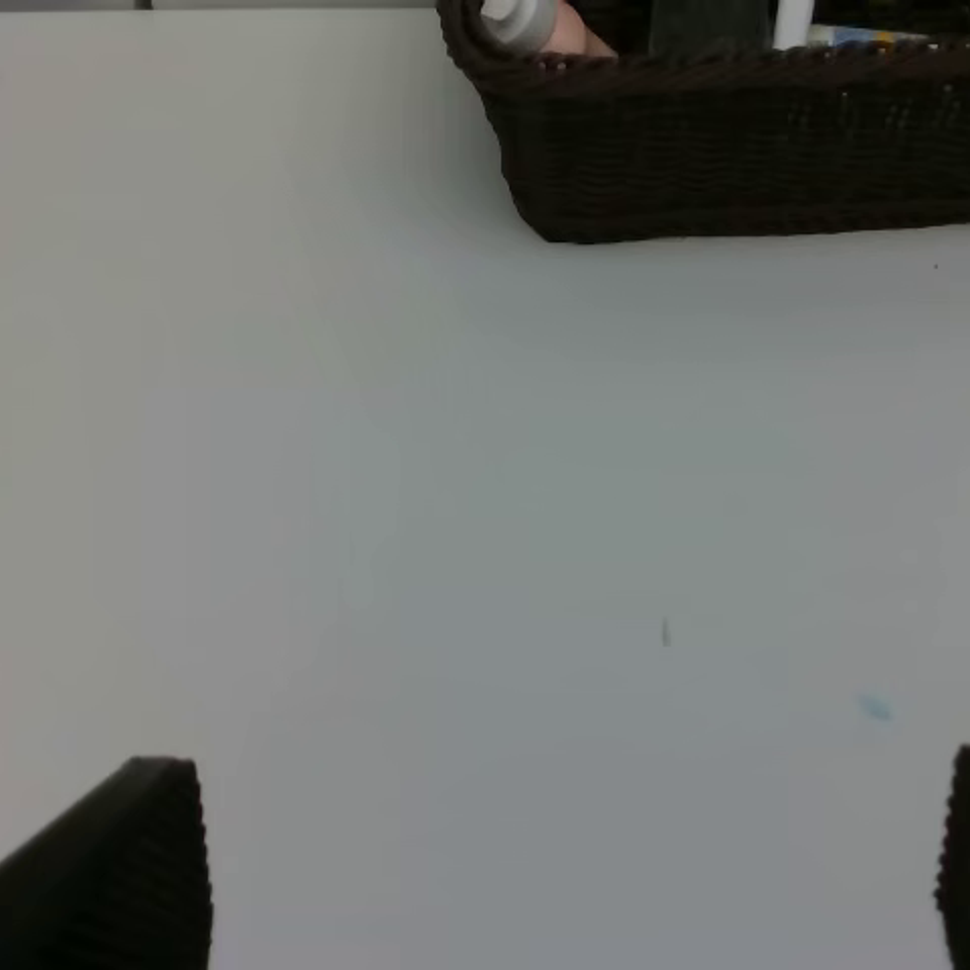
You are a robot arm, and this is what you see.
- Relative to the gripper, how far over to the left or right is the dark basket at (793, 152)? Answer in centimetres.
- That's 9.4 cm right.
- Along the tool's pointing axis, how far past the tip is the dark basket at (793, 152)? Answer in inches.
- Still 14.8 in.
